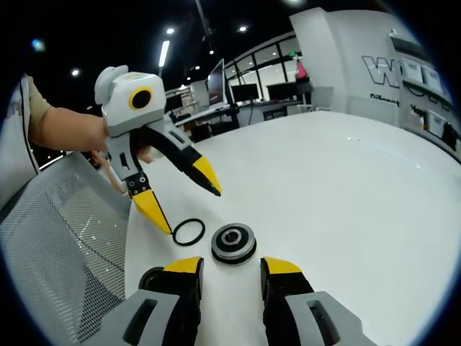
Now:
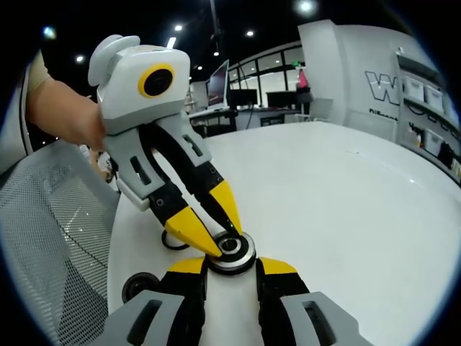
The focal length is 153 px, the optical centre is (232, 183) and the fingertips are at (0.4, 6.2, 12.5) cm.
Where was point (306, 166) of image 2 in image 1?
[307, 158]
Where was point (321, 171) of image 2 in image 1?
[322, 162]
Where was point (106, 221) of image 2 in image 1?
[119, 228]
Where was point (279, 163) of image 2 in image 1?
[280, 158]
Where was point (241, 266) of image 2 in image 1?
[242, 254]
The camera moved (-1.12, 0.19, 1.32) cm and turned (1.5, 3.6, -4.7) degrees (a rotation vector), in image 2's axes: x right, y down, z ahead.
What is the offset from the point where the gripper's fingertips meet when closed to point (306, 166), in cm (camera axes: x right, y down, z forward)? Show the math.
Match in image 1: (307, 158)
Lens distortion: small
Without the rotation = (307, 158) rotated by (-1.5, -3.6, 4.7) degrees = (297, 168)
Parallax in x = 297 - 306 = -9 px, too small to triangulate
Depth ≈ 27.7 cm
Right of the camera ≈ 14.8 cm
Down from the camera ≈ -3.3 cm
From the fingertips = (right, down, depth) - fingertips = (14.8, -3.3, 27.7) - (0.4, 6.2, 12.5) = (14.4, -9.5, 15.2) cm
Would the fingertips close on that exact spot? no
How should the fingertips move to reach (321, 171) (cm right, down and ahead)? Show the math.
Match in image 1: (322, 162)
Lens distortion: large, but it has little effect on this depth
Without the rotation = (322, 162) rotated by (-1.5, -3.6, 4.7) degrees = (310, 173)
Parallax in x = 310 - 321 = -11 px
Pixels from centre = 310 - 232 = 78 px
Depth = (focal length · move right - pixels from centre · move ahead) / parallax = (153 · (-1.12) - 78 · 1.32) / (-11) = (-171.36 - 102.96) / (-11) = -274.32 / (-11) = 24.9 cm
Right of the camera ≈ 16.7 cm
Down from the camera ≈ -2.3 cm
From the fingertips = (right, down, depth) - fingertips = (16.7, -2.3, 24.9) - (0.4, 6.2, 12.5) = (16.3, -8.5, 12.4) cm
Would the fingertips close on that exact spot? no
